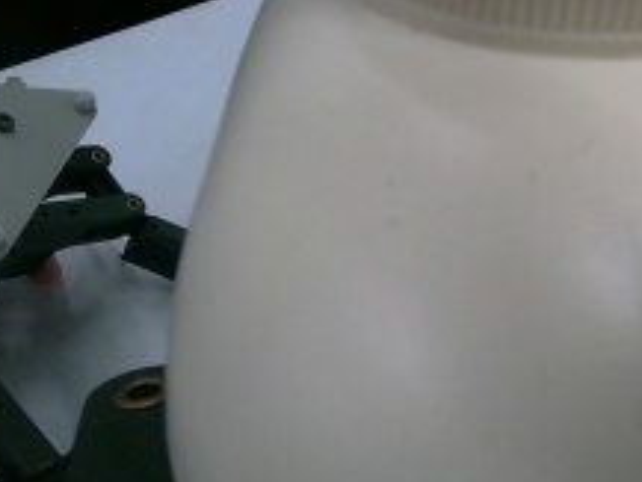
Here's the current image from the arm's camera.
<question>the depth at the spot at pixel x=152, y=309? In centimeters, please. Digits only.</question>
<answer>28.8</answer>
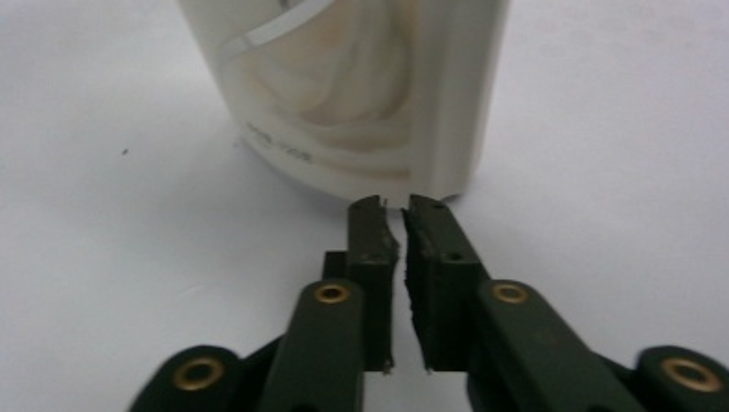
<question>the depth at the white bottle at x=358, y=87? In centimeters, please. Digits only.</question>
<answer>9.6</answer>
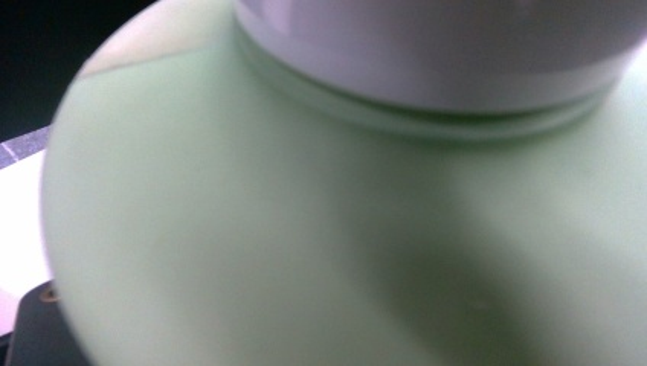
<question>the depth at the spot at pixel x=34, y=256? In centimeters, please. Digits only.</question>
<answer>28.8</answer>
